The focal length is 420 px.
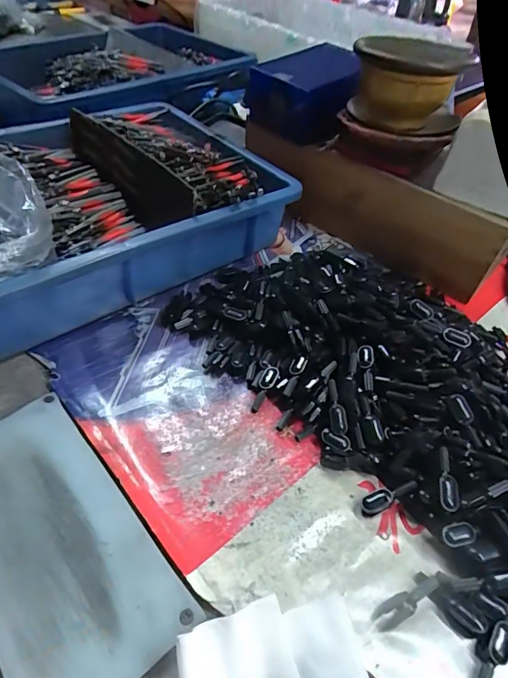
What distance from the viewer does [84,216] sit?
16.71 inches

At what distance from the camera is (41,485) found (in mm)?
288

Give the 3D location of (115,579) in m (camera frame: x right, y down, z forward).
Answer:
(-0.083, 0.143, 0.253)

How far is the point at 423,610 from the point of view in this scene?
0.865 ft

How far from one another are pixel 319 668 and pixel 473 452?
172 mm

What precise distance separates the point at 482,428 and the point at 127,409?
278mm

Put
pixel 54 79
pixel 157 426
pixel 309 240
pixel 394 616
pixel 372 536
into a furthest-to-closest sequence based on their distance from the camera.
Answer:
pixel 54 79, pixel 309 240, pixel 157 426, pixel 372 536, pixel 394 616

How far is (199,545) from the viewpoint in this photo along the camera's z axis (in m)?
0.275

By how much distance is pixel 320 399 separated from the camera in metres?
0.339

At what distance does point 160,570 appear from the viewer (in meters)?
0.260

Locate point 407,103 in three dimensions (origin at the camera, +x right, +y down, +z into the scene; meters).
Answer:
(0.154, -0.236, 0.424)

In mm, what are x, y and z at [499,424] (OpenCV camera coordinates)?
(191, 66, 328)

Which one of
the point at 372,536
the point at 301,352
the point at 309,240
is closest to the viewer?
the point at 372,536

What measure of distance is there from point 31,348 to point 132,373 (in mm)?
91

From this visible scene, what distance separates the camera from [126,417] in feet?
1.108

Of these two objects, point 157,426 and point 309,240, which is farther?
point 309,240

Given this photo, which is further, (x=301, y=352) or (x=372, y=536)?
(x=301, y=352)

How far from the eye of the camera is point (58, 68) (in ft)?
2.546

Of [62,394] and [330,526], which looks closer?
[330,526]

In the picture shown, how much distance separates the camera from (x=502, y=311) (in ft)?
1.538

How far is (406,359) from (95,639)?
281 millimetres

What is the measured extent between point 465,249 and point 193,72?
0.547 m

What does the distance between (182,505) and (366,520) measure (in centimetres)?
12.9
